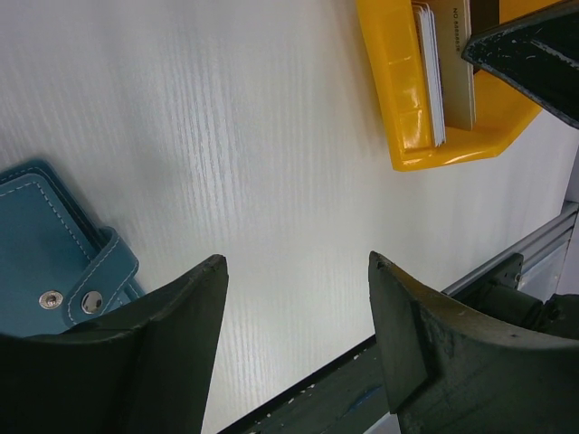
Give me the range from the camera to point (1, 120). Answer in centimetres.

14 centimetres

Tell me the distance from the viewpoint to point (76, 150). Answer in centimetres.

16 centimetres

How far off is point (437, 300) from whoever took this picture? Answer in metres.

0.09 metres

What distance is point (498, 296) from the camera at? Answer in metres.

0.44 metres

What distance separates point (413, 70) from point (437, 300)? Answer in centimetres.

17 centimetres

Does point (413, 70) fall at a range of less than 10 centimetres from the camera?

no

